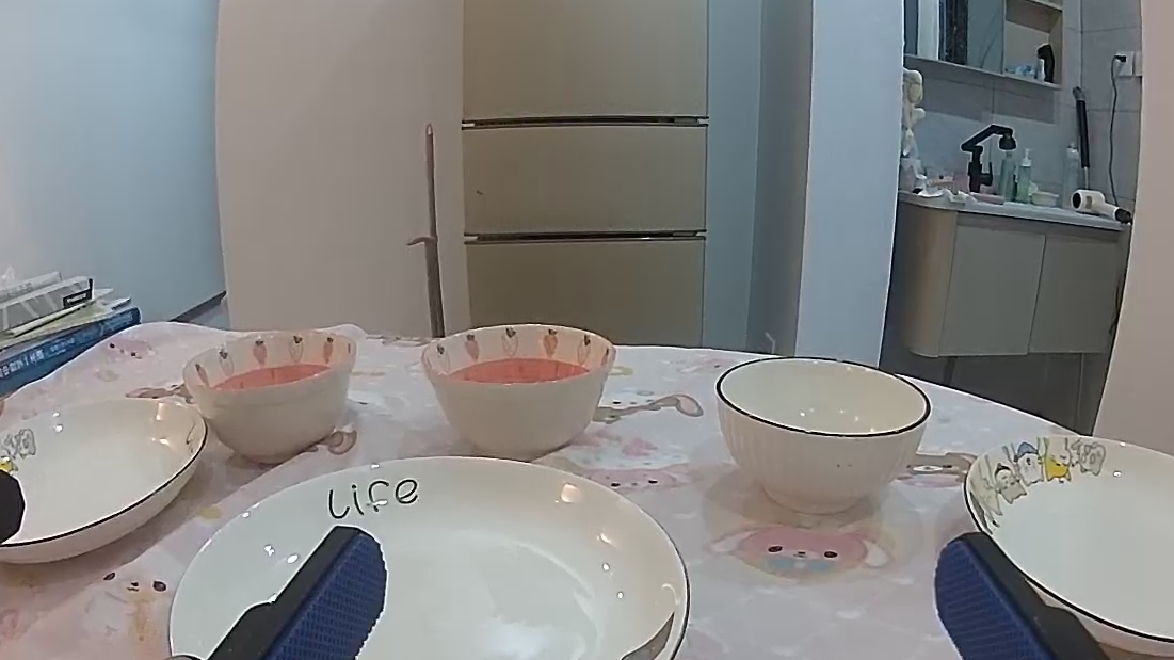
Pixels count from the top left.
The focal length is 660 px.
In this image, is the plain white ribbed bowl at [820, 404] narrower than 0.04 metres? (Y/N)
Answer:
N
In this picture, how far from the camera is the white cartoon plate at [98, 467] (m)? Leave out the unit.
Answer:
0.32
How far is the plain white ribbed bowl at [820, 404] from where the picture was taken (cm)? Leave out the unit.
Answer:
38
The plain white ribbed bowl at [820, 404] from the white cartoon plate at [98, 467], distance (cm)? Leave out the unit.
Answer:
48
